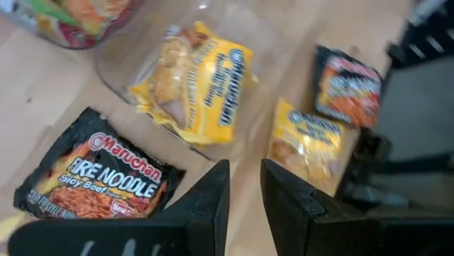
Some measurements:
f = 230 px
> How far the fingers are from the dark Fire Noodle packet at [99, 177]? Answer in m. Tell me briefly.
approx 0.224 metres
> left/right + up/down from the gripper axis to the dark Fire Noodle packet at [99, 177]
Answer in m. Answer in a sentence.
Move 0.160 metres to the left and 0.086 metres down.
